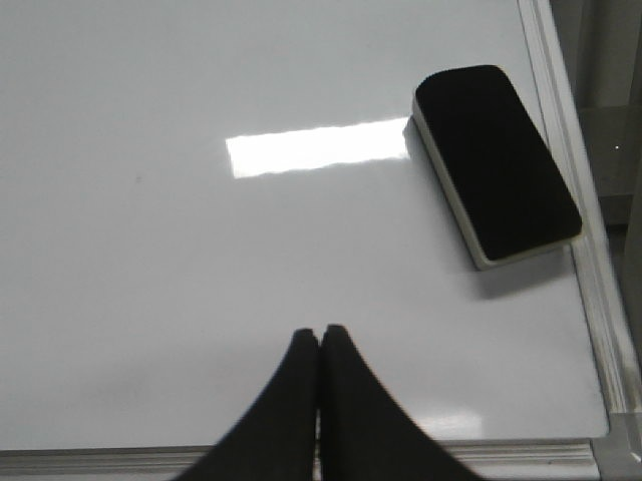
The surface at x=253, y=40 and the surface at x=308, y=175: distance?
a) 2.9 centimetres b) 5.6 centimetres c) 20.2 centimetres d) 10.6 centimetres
d
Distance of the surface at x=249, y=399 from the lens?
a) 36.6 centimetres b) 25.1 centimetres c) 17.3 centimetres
b
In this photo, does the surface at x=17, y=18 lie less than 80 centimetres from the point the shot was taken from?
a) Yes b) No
a
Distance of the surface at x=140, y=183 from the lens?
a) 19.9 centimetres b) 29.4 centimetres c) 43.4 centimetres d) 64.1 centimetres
b
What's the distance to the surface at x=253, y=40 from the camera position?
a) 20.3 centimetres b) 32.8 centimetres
b
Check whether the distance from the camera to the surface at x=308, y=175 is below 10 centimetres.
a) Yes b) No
b
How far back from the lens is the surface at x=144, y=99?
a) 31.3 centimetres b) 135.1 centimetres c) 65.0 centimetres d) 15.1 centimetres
a
